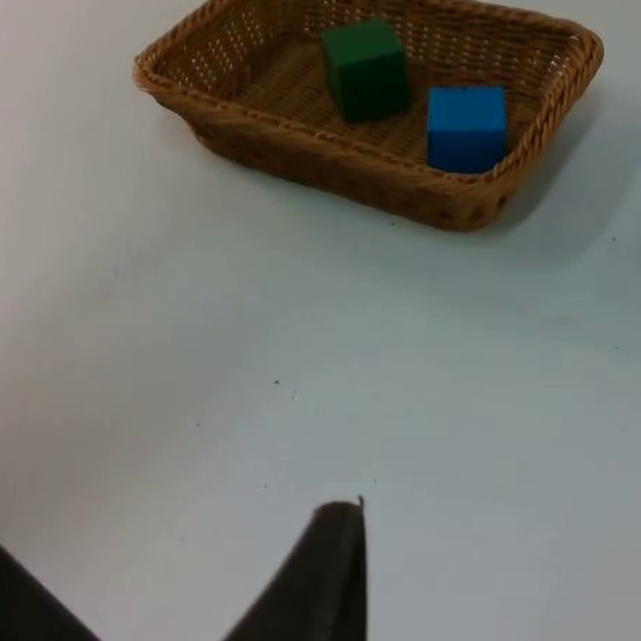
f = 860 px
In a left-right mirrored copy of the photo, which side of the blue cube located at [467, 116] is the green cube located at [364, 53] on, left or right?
Right.
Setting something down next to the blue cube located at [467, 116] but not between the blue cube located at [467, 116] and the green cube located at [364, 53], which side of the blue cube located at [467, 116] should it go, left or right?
Right.
